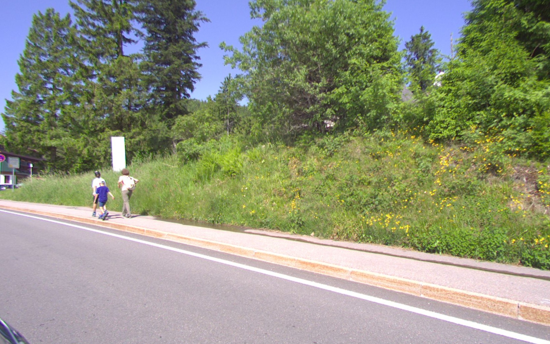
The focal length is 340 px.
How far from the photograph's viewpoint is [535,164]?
7005 millimetres

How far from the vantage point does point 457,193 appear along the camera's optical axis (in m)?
7.14

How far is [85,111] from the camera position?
31.6 metres

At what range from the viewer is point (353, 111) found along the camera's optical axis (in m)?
11.2

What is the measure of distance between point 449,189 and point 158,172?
13.5m

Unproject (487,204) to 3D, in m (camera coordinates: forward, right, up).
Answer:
(6.52, 4.13, -0.61)

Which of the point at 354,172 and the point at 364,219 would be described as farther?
the point at 354,172

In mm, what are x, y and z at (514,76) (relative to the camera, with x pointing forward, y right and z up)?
(8344, 6000, 2318)

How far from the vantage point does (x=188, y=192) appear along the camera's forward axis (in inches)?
507

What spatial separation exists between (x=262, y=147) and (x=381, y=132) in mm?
4804

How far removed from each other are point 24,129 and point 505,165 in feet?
132

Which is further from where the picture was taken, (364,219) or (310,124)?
(310,124)

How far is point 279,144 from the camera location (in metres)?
13.5

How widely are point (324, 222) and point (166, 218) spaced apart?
6538 millimetres

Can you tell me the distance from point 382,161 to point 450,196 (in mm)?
2338

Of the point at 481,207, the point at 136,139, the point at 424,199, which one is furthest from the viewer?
the point at 136,139

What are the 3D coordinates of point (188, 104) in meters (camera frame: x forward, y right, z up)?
(31.74, -7.92, 6.03)

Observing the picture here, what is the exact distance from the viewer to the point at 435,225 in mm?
6666

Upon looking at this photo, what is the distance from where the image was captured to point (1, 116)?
3410 centimetres

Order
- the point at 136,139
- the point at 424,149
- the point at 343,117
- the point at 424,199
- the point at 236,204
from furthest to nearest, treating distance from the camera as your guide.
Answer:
the point at 136,139
the point at 343,117
the point at 236,204
the point at 424,149
the point at 424,199

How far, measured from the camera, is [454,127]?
8.62 metres

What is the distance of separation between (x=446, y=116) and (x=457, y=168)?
155cm

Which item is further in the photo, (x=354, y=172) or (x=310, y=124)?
(x=310, y=124)
